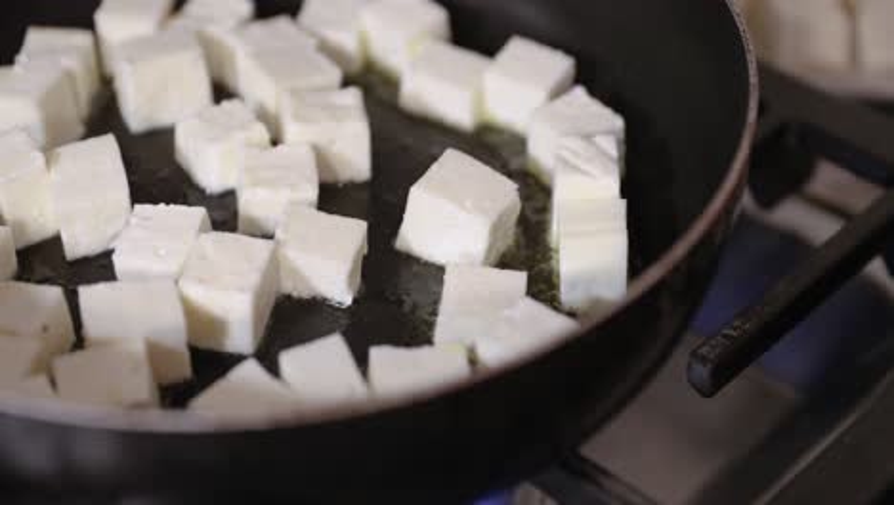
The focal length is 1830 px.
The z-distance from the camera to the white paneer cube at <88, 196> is 400 mm.
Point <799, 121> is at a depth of 414 mm.
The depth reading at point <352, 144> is 418 mm.
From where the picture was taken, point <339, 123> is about 417 mm away.
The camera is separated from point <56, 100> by 423 mm.
